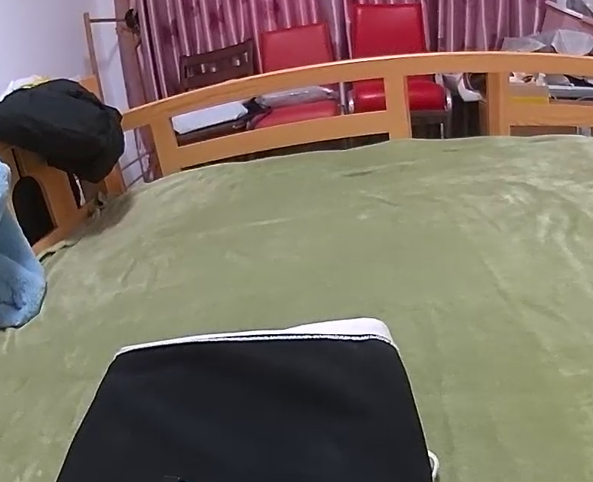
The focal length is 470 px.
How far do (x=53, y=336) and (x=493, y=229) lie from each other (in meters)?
0.75

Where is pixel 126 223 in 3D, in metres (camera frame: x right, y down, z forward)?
(-0.433, -0.061, 1.140)

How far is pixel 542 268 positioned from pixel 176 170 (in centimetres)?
106.5

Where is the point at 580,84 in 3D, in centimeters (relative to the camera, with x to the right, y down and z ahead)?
(127.3, -82.5, 185.7)

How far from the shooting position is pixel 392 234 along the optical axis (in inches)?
29.58

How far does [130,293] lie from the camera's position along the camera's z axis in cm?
76.9

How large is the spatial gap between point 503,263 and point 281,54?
197.6 centimetres

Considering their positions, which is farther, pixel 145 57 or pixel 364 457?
pixel 145 57

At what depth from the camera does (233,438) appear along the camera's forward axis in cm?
34.5

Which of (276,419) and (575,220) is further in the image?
(575,220)

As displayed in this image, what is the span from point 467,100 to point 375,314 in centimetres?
165.4

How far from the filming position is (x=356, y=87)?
2.08 meters

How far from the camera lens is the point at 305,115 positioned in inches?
76.03

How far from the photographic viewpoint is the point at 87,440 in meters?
0.39

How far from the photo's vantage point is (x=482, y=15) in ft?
7.21

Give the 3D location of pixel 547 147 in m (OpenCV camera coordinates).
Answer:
(0.616, -0.267, 1.060)

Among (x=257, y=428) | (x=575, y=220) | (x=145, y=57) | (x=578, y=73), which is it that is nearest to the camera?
(x=257, y=428)

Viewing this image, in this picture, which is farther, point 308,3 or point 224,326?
point 308,3

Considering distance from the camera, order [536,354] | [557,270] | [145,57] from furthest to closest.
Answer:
1. [145,57]
2. [557,270]
3. [536,354]

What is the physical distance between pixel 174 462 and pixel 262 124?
5.823 feet

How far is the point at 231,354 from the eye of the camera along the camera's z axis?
0.42 metres

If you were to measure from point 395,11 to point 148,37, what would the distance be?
1344 millimetres

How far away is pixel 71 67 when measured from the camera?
2016 millimetres
